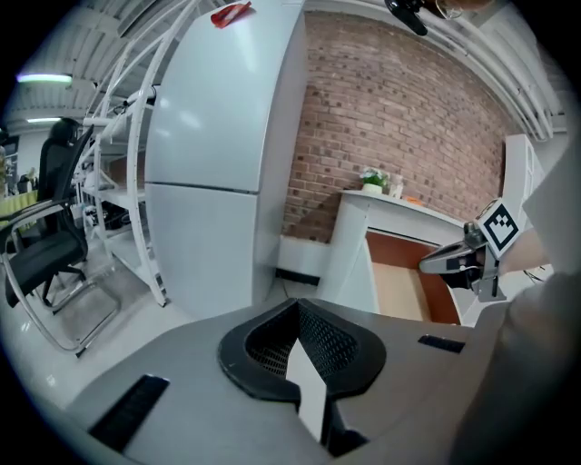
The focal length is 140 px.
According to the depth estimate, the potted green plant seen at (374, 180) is 71.7 cm from the camera.
